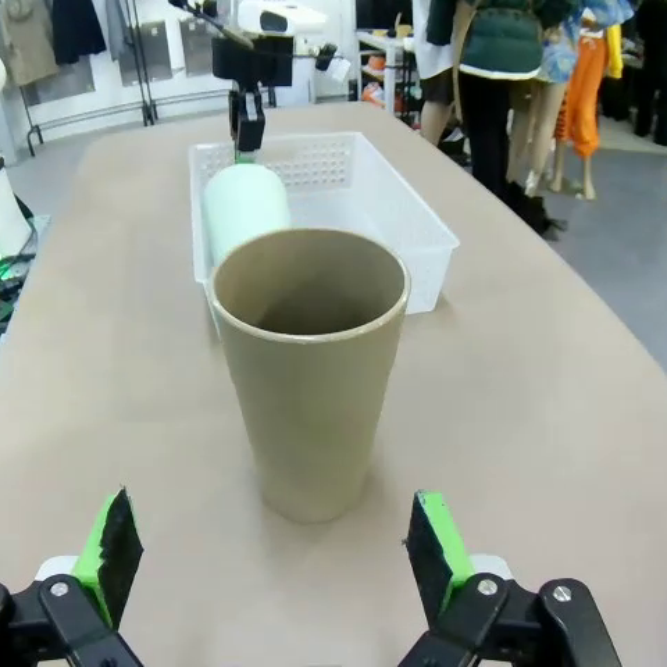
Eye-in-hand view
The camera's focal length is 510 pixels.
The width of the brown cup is 7 cm.
